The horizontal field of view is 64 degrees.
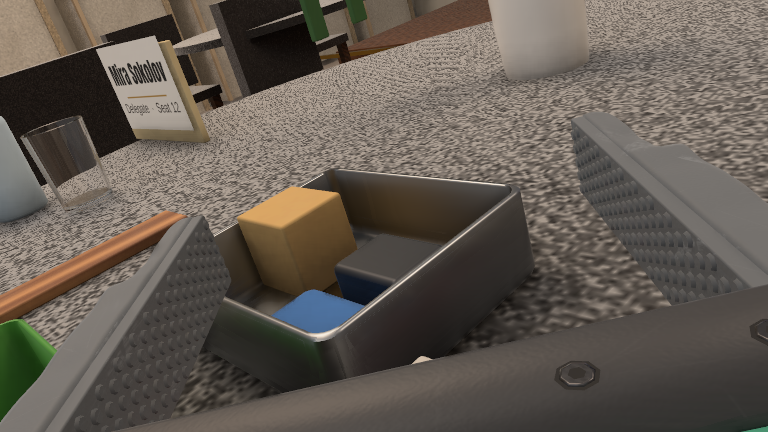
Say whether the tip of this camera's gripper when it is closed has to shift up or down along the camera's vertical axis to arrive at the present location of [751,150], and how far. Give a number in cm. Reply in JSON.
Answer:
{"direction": "up", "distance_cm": 3.7}

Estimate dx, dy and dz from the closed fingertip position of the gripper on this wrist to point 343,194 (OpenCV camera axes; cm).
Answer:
(-3.0, -1.1, 24.0)

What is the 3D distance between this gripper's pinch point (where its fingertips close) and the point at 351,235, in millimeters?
191

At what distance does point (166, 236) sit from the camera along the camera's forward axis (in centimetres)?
17.6

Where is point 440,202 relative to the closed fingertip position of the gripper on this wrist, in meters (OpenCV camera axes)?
(0.030, -0.004, 0.173)

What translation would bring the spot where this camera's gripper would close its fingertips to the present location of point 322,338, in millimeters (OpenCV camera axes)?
(-26, 51, 51)

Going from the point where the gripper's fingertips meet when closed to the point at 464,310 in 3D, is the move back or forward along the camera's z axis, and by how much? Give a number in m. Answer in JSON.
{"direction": "forward", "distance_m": 0.103}

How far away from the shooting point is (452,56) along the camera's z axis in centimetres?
92.0

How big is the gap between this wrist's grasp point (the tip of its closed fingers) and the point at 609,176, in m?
0.064

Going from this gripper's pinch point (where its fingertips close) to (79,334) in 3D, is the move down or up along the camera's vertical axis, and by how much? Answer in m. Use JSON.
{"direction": "down", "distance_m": 0.029}

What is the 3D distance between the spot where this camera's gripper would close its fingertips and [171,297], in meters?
0.068

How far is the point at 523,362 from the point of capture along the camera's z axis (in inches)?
2.78

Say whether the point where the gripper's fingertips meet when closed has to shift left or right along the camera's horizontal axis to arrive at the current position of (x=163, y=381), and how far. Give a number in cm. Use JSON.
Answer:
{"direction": "left", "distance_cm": 5.2}

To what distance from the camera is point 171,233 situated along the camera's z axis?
0.579 ft

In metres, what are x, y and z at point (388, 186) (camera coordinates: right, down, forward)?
(0.003, -0.018, 0.386)

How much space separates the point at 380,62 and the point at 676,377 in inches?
40.07

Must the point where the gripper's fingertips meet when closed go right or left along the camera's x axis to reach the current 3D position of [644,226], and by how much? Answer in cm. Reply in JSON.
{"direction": "right", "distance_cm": 5.2}

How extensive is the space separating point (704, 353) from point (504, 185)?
0.258 meters

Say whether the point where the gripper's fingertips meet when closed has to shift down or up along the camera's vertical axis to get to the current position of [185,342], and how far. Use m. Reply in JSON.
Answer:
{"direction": "down", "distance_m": 0.035}

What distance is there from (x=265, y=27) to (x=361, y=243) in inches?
95.32
